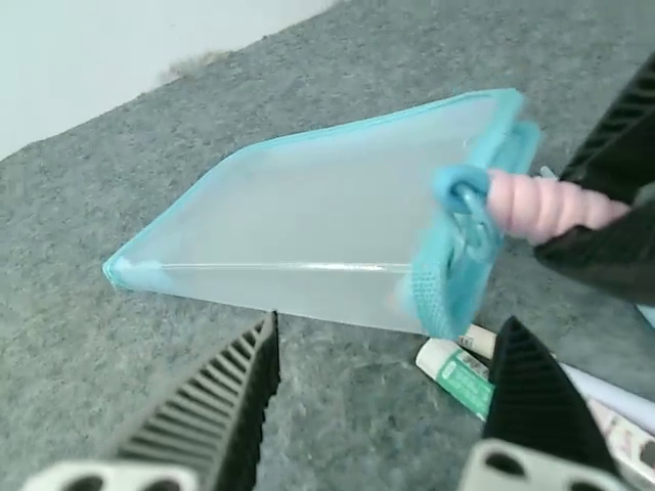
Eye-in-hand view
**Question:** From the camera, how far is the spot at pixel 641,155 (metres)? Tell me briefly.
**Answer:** 0.114 m.

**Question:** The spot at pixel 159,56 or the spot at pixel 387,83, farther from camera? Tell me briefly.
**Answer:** The spot at pixel 159,56, I'd say.

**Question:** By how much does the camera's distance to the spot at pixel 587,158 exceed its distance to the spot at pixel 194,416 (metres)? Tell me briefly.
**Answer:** Just about 0.035 m.

